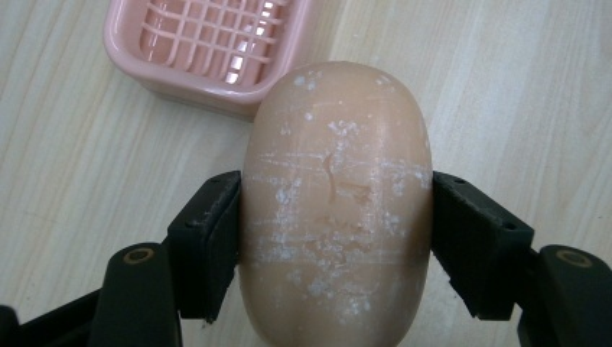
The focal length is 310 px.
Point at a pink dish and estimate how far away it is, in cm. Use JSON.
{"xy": [210, 49], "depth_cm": 15.0}
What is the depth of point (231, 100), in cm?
13.4
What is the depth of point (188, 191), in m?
0.164
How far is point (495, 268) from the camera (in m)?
0.068
